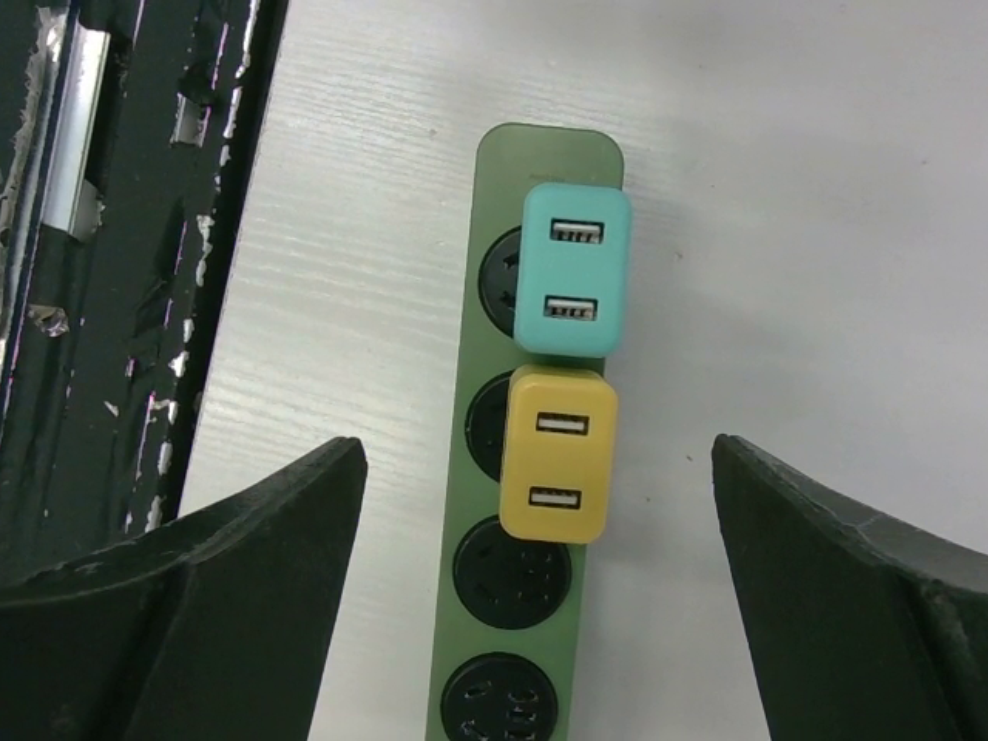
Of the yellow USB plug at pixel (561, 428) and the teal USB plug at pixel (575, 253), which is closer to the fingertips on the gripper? The yellow USB plug
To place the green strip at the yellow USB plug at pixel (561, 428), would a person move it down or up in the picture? Down
